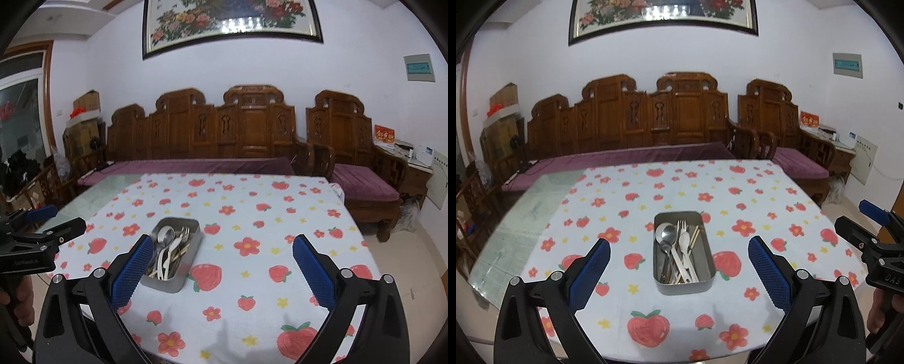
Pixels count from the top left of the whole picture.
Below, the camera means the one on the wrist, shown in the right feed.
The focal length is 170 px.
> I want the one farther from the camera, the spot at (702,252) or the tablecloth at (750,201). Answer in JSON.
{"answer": "tablecloth at (750,201)"}
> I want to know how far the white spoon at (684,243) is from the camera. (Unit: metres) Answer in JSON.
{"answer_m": 0.389}
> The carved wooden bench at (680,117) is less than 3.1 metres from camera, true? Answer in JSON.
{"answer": true}
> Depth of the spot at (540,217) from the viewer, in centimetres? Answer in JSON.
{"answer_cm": 49.8}
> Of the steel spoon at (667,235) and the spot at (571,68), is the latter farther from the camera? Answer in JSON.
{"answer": true}
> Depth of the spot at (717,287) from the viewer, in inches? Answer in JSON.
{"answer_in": 12.6}
